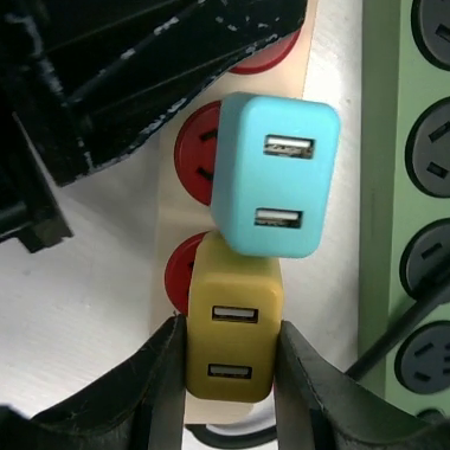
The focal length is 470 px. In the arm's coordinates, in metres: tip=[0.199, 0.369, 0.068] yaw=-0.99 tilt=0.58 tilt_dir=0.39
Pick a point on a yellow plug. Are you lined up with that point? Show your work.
Yellow plug: pixel (237, 290)
Going straight down, the gripper lands at: (230, 331)
Gap right in the picture ≈ 0.000 m
Gap up in the picture ≈ 0.019 m
Picture right, in the arm's axes = (cos(yaw), sin(yaw)) = (cos(-0.99), sin(-0.99)) = (0.549, -0.836)
Picture up, in the arm's axes = (-sin(yaw), cos(yaw)) = (0.836, 0.549)
Move = gap right × picture right + gap up × picture up = 0.000 × (0.549, -0.836) + 0.019 × (0.836, 0.549) = (0.016, 0.010) m
Goal = tip + move = (0.199, 0.369) + (0.016, 0.010) = (0.215, 0.379) m
Length of the move = √(0.016² + 0.010²) = 0.019 m
Lined up (within 0.02 m)? 0.019 < 0.02, so yes
